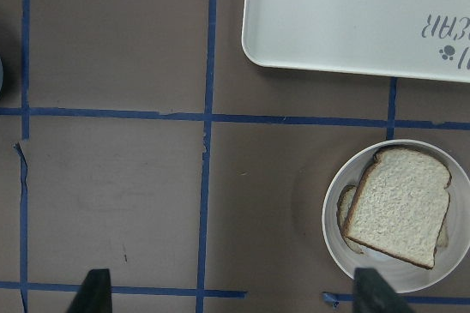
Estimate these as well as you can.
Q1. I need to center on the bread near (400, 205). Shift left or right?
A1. right

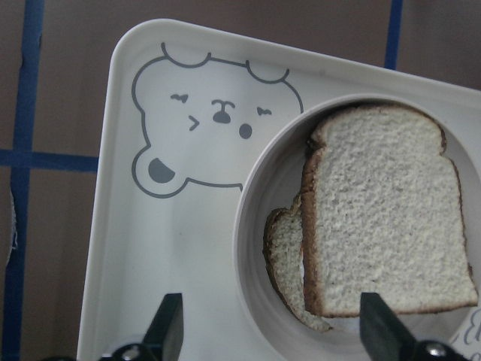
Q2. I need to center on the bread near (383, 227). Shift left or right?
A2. right

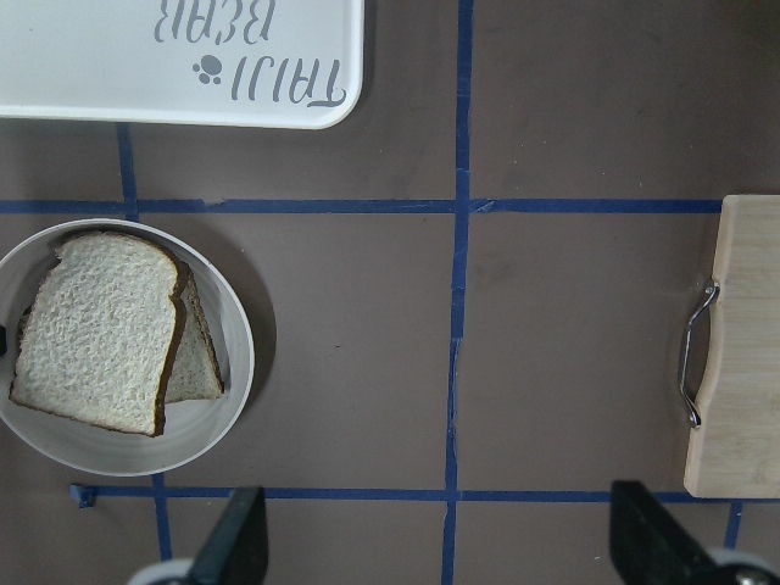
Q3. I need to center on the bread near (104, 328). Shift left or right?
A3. left

